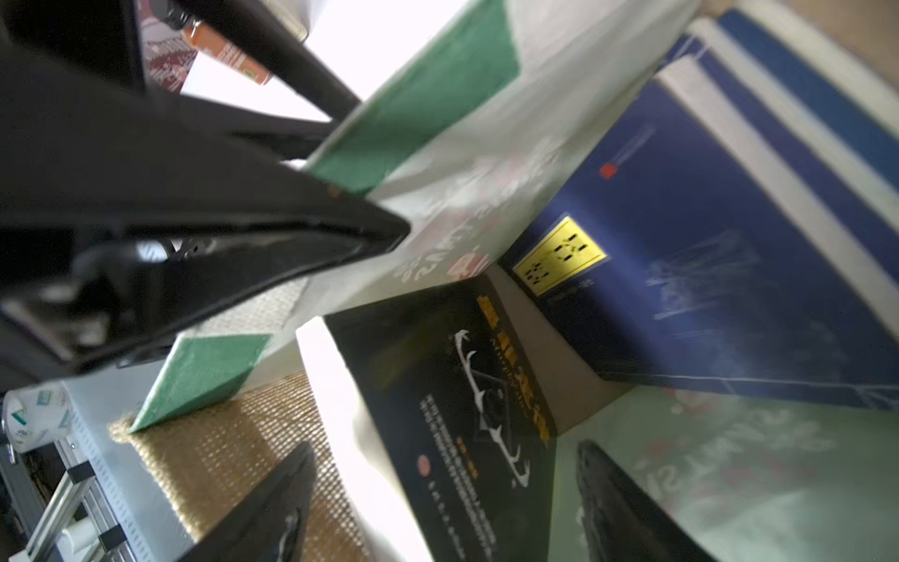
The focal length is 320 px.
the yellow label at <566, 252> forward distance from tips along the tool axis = 0.121 meters
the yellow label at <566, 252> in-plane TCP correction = Right: 0.073 meters, up: 0.013 meters
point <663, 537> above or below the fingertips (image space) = Below
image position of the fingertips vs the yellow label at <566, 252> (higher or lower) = Lower
